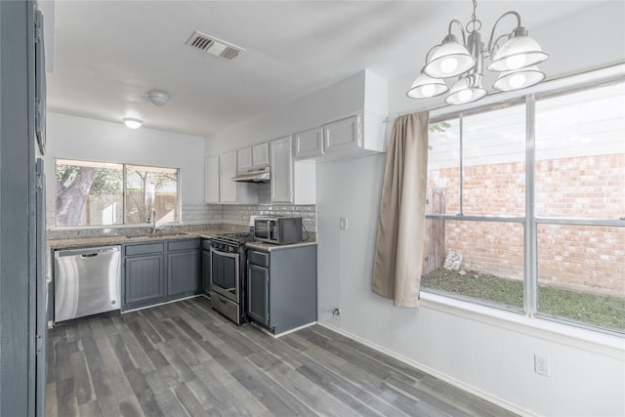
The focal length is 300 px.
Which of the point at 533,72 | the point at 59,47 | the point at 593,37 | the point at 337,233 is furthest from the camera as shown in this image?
the point at 337,233

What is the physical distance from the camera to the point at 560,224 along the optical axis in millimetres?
1906

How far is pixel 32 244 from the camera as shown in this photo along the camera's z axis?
2.48 feet

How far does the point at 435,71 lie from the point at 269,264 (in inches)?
91.0

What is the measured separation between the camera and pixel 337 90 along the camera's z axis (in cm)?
288

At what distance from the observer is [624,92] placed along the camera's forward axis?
68.1 inches

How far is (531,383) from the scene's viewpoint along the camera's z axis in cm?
193

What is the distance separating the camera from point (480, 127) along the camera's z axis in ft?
7.52

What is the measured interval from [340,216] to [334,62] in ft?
4.88

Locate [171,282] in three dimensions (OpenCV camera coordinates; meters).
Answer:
(-1.95, 1.03, 4.11)

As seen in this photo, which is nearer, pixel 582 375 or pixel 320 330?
pixel 582 375

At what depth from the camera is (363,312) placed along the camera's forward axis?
2.95 metres

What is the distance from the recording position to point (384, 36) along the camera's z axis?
6.86 feet

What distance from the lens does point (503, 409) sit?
2004 mm

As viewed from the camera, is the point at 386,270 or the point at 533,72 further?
the point at 386,270

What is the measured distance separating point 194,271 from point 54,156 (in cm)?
228

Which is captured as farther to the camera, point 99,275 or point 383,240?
point 99,275

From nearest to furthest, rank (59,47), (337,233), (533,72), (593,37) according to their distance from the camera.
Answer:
(533,72)
(593,37)
(59,47)
(337,233)

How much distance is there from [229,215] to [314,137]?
2.65 metres

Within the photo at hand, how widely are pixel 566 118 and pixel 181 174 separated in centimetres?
483

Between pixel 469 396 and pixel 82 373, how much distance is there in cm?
301

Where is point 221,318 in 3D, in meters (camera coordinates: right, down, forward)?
(-1.09, 1.32, 3.55)

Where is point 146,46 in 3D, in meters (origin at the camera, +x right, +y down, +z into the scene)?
(-1.23, -1.21, 2.22)
